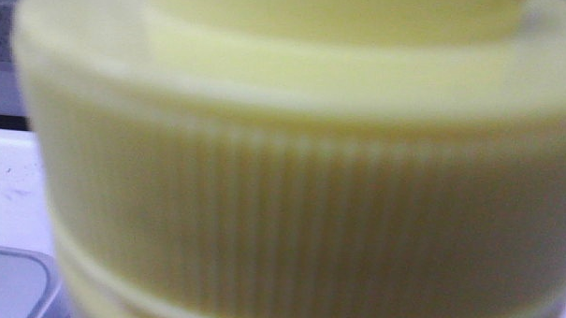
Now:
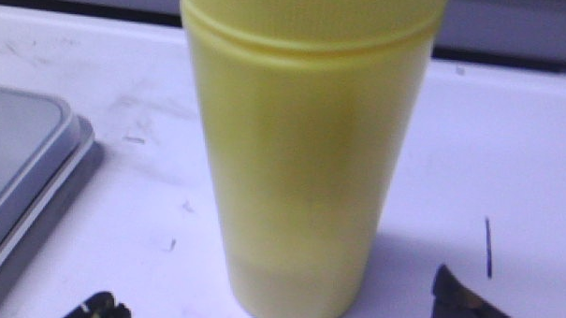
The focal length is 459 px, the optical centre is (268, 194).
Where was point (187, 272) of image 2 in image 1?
out of view
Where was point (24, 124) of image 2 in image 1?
out of view
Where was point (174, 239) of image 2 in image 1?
out of view
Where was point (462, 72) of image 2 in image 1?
hidden
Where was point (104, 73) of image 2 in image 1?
hidden
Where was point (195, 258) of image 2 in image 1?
out of view
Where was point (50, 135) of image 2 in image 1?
[31, 310]
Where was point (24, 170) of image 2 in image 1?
out of view
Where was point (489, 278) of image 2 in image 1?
out of view
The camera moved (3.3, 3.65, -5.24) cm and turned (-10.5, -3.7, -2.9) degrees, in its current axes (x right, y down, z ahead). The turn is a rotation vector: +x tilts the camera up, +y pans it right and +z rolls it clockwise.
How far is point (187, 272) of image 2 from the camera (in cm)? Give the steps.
Match in image 1: out of view, so can't triangulate
Estimated depth ≈ 22.5 cm
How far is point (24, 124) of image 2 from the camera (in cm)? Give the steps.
Match in image 1: out of view, so can't triangulate
Estimated depth ≈ 24.1 cm
